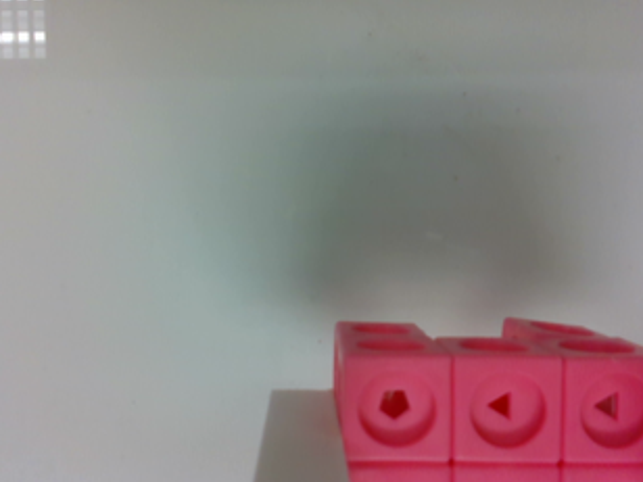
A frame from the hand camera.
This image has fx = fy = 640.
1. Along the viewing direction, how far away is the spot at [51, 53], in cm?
It's roughly 17.4 centimetres from the lens.
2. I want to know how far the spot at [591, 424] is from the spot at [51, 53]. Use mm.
Approximately 158 millimetres.
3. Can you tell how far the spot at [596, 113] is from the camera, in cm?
It's roughly 17.8 centimetres from the lens.
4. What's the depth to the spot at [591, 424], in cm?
The spot at [591, 424] sits about 10.9 centimetres away.
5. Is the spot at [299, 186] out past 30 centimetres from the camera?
Nope.
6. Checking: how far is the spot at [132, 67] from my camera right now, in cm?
Close to 17.4 centimetres.
